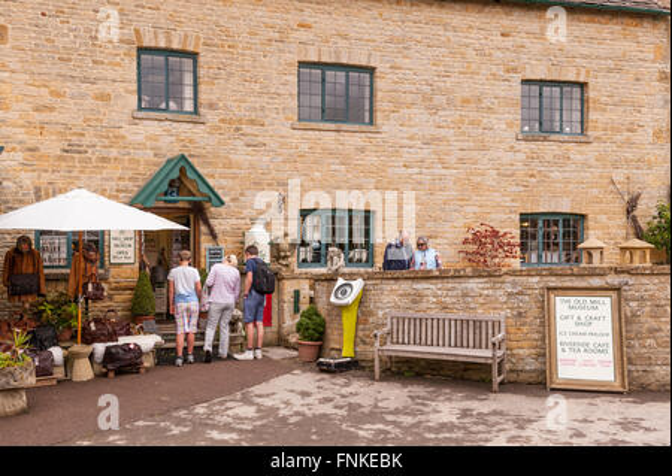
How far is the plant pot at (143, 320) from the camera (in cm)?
1125.0
